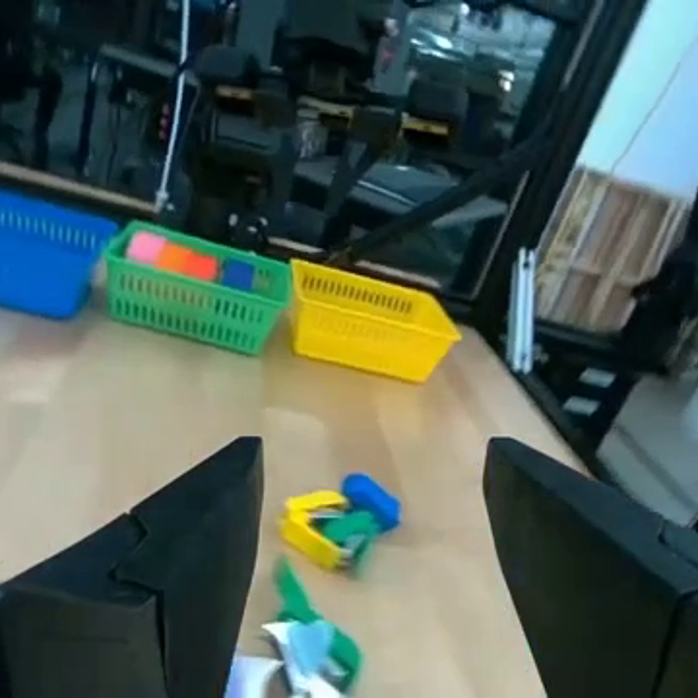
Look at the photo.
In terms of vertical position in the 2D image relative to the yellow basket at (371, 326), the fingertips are further down.
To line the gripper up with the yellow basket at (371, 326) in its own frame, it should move 4 cm to the right and 11 cm down.
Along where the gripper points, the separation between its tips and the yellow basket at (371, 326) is 42 cm.
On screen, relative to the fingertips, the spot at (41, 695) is lower.
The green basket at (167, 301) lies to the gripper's left.
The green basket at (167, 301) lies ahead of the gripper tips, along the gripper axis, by 39 cm.
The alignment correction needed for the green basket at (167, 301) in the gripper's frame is 13 cm to the left and 8 cm down.
